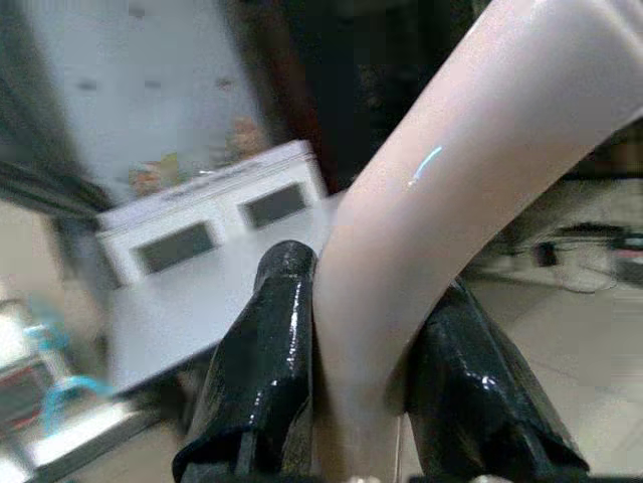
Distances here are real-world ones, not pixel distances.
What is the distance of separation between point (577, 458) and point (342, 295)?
43 millimetres

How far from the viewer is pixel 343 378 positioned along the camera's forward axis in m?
0.07

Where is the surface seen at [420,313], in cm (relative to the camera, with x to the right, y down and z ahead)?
(1.5, 1.2, 6.3)

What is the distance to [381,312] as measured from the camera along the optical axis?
6.2 cm

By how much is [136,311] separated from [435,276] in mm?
926

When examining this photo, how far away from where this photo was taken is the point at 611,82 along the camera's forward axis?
0.221 ft

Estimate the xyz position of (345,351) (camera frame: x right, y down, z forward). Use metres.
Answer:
(0.004, 0.019, 0.066)

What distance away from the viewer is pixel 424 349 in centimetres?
6.2

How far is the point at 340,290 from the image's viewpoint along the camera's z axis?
6.4cm

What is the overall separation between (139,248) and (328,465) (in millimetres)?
1013

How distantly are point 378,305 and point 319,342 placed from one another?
0.01 meters

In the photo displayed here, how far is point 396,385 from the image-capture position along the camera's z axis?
0.07 metres

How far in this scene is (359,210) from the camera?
0.06 metres

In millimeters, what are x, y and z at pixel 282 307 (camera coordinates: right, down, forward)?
(-6, 11, 63)

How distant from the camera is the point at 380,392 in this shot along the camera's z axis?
0.07 m

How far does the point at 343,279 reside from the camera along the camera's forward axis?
0.06 m

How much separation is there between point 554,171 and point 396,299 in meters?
0.03
